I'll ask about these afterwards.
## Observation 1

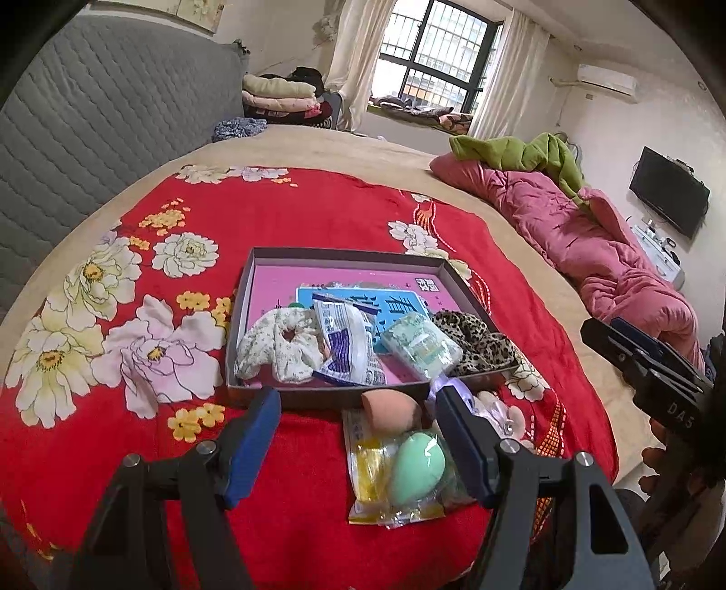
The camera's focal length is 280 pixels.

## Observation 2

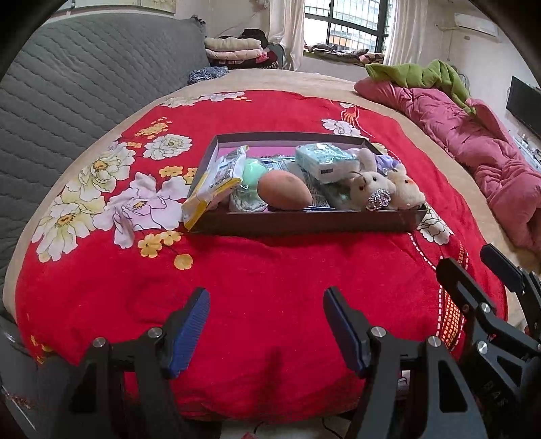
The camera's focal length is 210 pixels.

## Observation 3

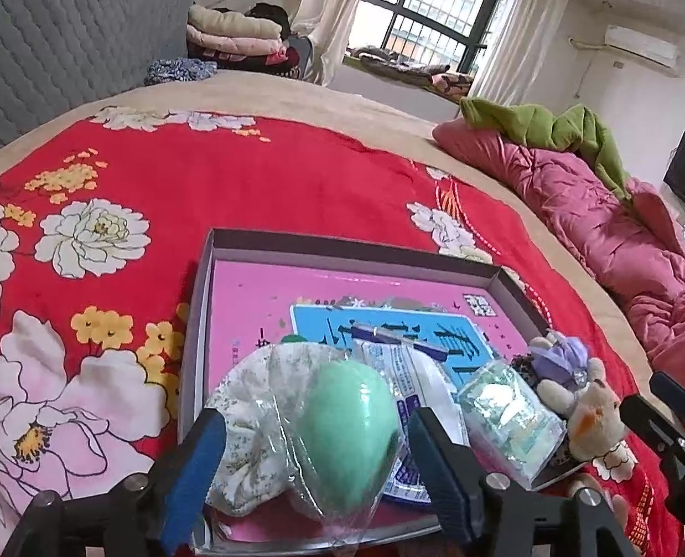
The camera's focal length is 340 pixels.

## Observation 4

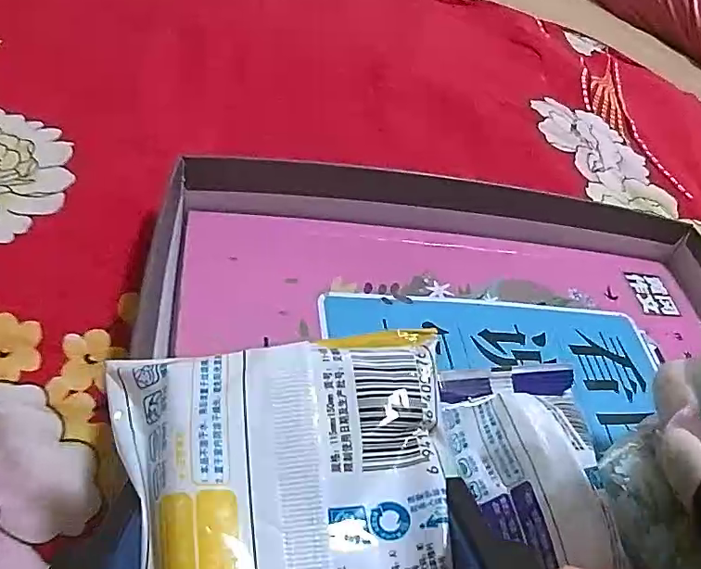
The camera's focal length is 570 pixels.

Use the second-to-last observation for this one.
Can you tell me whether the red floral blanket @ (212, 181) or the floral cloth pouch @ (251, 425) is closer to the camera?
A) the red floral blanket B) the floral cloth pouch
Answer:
B
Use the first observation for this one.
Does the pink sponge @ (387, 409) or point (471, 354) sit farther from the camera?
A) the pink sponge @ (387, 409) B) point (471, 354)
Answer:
B
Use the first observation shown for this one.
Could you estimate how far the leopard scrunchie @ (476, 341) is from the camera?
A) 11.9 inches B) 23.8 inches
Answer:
A
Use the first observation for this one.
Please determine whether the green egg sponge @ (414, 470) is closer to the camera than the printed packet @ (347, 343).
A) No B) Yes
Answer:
B
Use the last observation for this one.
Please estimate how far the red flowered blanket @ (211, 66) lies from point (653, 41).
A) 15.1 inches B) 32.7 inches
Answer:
B
